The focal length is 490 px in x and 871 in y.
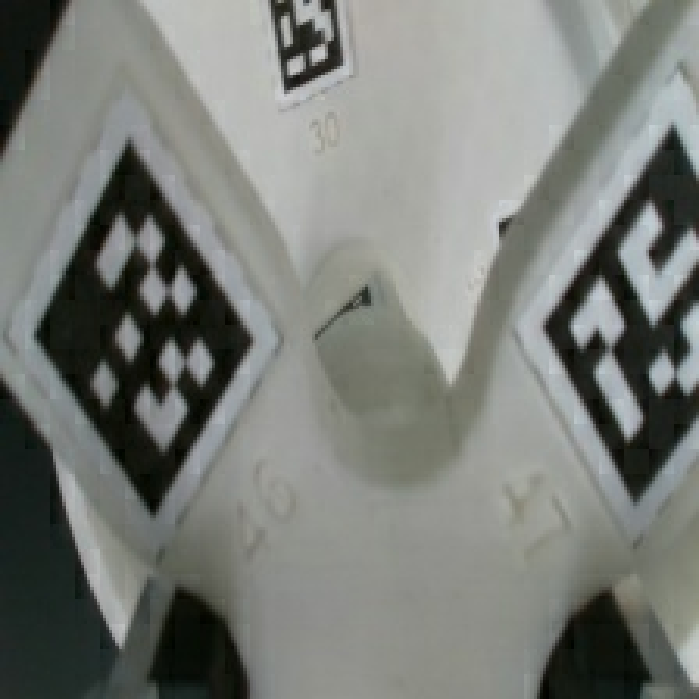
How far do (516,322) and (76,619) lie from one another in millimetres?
186

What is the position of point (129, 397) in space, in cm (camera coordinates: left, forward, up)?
(2.8, 6.2, -0.4)

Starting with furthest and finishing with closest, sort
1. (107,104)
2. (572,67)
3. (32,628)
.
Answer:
(32,628), (572,67), (107,104)

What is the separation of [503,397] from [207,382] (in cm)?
3.8

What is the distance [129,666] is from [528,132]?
0.485 feet

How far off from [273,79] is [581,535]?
0.405ft

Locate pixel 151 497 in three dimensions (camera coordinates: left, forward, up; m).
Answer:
(0.027, 0.065, -0.011)

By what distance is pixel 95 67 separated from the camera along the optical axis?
55 millimetres

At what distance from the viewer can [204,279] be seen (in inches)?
2.34

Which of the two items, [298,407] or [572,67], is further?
[572,67]

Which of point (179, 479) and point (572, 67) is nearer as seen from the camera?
point (179, 479)

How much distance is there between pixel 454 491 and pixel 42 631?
185 mm

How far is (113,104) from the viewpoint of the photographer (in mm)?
55

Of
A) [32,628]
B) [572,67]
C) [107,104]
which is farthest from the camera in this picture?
[32,628]

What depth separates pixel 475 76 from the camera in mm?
162

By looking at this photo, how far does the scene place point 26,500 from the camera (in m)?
0.178

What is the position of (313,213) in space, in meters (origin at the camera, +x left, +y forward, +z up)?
(0.014, 0.165, 0.025)

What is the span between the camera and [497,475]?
0.215 feet

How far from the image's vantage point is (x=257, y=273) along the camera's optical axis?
0.197 feet

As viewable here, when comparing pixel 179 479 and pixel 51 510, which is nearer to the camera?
pixel 179 479

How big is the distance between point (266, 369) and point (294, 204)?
0.350 feet

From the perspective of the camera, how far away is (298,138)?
0.161 metres

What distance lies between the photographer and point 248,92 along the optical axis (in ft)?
0.517
